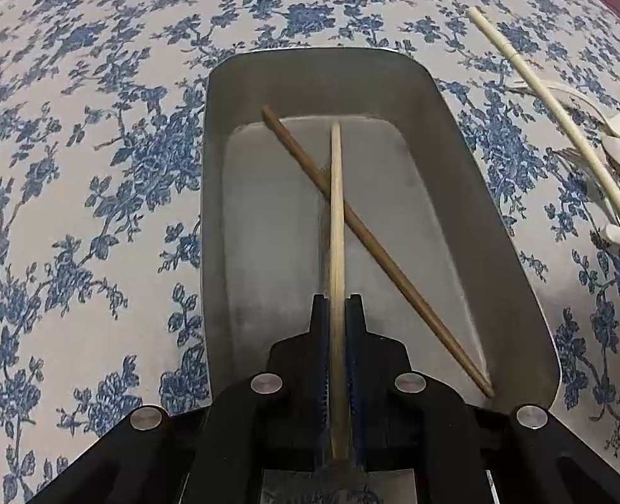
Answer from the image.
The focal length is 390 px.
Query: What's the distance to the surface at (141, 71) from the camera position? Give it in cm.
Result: 26.8 cm, roughly.
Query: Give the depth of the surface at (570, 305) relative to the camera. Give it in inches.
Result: 7.4 in, roughly.
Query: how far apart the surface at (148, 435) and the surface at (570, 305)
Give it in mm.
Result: I'd say 218 mm.
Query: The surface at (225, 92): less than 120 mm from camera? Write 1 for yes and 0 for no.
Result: 0
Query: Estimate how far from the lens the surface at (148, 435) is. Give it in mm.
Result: Estimated at 68 mm.
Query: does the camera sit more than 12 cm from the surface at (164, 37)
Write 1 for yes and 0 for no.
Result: 1
